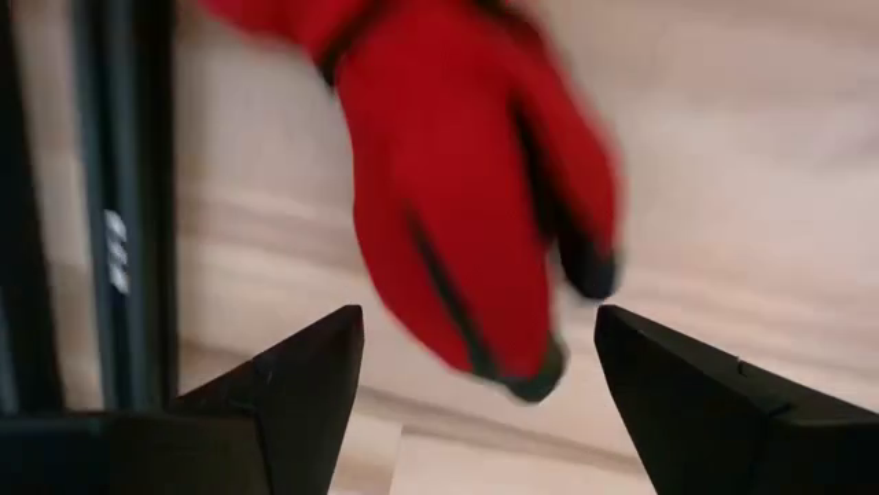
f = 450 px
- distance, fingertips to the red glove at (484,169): 3.9 centimeters.
